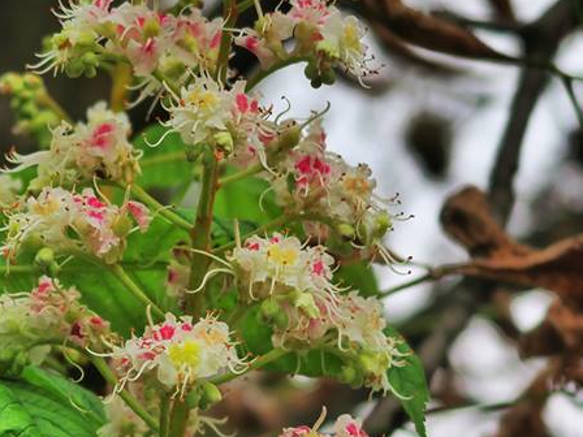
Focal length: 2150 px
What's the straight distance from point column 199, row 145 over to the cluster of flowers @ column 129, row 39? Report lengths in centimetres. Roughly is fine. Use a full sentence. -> Point column 199, row 145 and the cluster of flowers @ column 129, row 39 are 5 cm apart.
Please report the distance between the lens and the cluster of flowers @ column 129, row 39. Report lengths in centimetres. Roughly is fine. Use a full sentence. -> From the viewpoint of this photo, the cluster of flowers @ column 129, row 39 is 66 cm away.
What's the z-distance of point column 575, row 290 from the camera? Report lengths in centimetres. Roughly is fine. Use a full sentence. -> In this image, the depth of point column 575, row 290 is roughly 86 cm.
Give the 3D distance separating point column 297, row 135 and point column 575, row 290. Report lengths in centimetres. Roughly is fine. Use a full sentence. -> Going straight from point column 297, row 135 to point column 575, row 290 covers 26 cm.
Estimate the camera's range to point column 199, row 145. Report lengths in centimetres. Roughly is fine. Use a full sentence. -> The distance from the camera to point column 199, row 145 comes out to 63 cm.
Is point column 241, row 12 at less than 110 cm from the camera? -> Yes.
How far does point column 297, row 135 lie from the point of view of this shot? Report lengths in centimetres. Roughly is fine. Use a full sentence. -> Point column 297, row 135 is at a depth of 64 cm.
